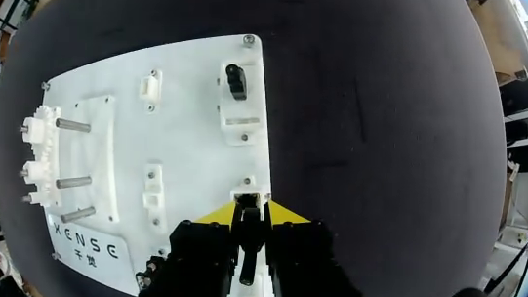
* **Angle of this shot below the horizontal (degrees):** 88
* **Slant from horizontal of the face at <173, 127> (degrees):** 0
